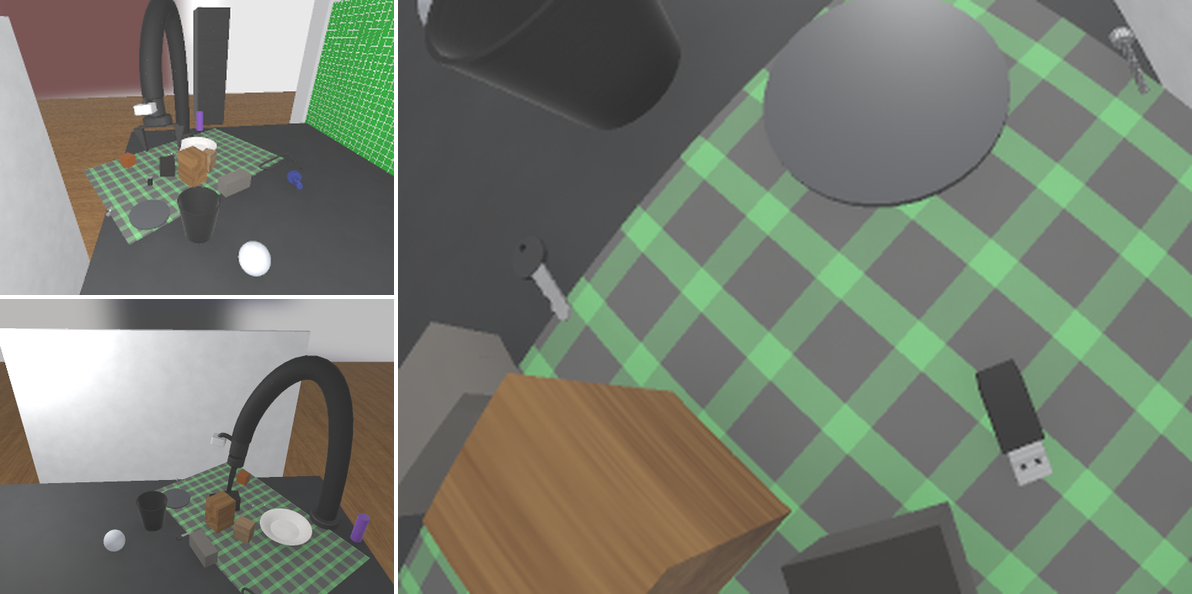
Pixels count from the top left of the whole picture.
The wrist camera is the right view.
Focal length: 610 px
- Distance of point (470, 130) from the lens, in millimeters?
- Looks like 302 millimeters.
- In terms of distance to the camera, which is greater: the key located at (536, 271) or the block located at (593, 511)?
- My answer is the key.
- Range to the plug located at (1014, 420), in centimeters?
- That's 18.4 centimeters.
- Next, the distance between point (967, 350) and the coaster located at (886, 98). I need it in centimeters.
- It comes to 10.0 centimeters.
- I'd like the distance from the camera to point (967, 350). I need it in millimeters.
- I'd say 200 millimeters.
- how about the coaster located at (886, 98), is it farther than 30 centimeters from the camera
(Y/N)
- N
